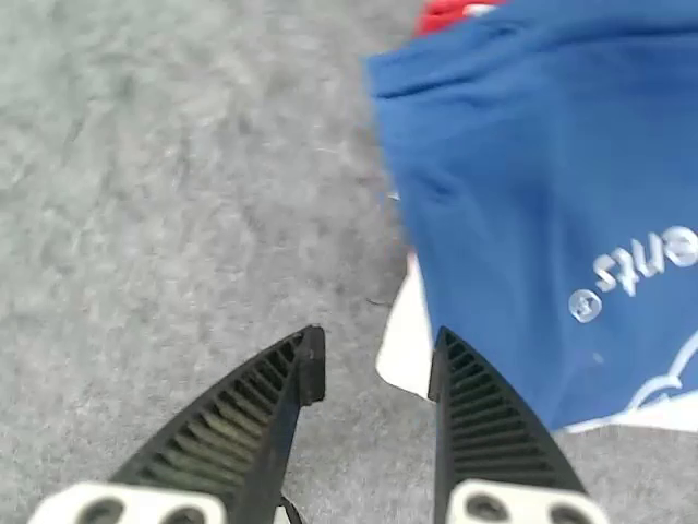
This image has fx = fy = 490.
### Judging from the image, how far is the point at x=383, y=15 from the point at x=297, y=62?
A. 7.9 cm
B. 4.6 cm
B

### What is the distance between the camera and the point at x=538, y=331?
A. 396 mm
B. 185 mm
B

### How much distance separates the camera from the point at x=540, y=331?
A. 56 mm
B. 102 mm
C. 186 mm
C

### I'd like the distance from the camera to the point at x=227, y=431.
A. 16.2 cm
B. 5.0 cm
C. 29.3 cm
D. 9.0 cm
D

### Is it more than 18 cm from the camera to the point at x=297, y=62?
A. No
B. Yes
B

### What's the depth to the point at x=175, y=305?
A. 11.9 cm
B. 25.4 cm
B

